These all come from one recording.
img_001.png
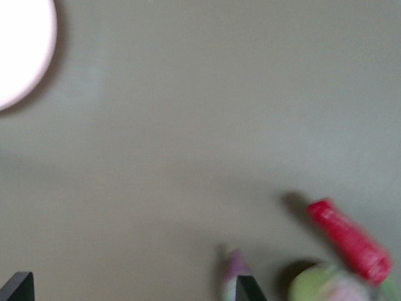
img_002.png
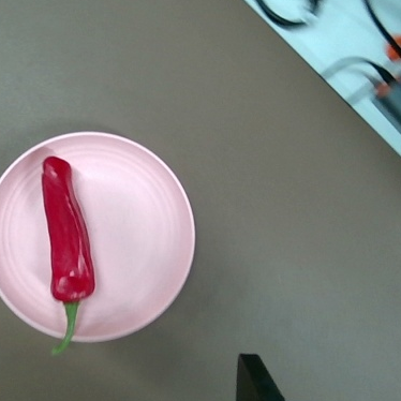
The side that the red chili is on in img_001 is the right.
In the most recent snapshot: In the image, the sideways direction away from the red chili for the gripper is right.
